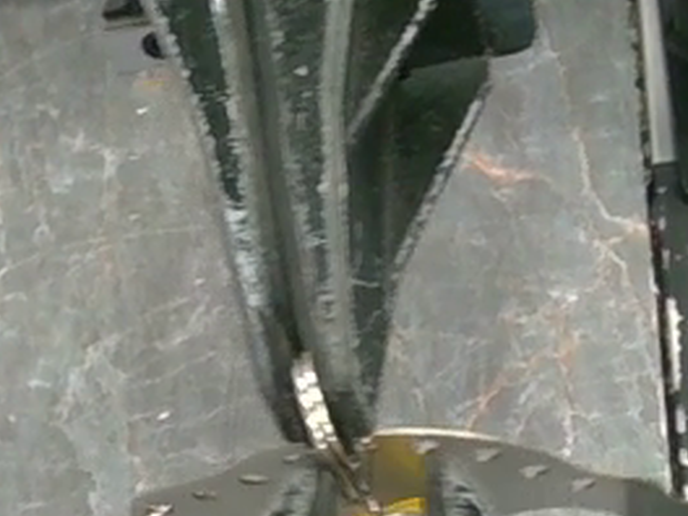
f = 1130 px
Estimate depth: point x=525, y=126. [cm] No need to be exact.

roughly 58 cm

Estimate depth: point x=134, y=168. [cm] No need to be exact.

roughly 61 cm

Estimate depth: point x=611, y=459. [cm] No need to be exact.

roughly 47 cm

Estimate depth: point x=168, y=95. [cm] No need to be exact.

roughly 63 cm

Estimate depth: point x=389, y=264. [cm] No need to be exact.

roughly 16 cm

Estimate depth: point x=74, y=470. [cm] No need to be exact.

roughly 51 cm

